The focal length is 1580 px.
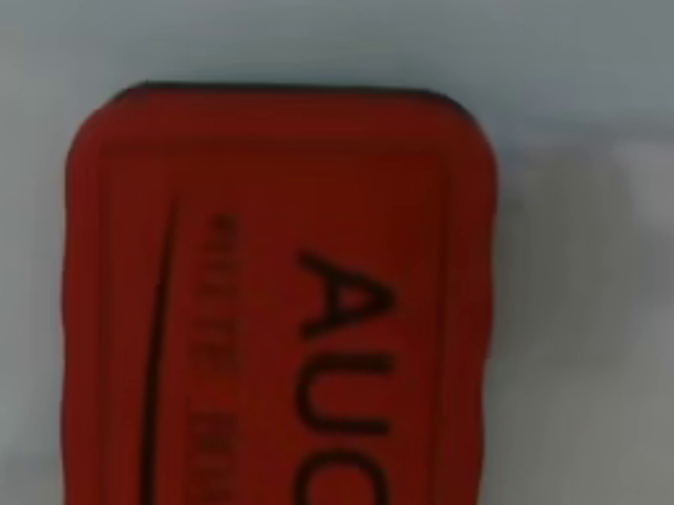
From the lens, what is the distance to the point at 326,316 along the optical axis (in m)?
0.222

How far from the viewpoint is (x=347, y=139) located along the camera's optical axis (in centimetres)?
22.2

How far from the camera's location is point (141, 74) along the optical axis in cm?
23.6

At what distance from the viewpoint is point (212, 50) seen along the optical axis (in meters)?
0.236

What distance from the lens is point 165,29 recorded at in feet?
0.773

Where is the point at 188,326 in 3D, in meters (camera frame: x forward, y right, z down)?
(0.222, -0.021, 0.010)

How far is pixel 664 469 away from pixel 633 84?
58 millimetres

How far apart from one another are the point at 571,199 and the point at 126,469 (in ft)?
0.253

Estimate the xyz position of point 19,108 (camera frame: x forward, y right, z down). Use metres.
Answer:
(0.237, -0.048, -0.022)

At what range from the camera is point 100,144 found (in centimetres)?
22.3

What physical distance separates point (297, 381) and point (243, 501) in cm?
1.9

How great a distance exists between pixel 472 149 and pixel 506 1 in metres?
0.026

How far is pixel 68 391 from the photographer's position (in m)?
0.226

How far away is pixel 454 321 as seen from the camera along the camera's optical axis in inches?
8.72

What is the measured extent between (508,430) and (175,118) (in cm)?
7.1

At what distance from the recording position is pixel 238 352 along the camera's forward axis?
0.223 m

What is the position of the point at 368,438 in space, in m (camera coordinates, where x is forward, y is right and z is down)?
(0.224, 0.004, 0.026)

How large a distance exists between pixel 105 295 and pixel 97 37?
0.132 feet
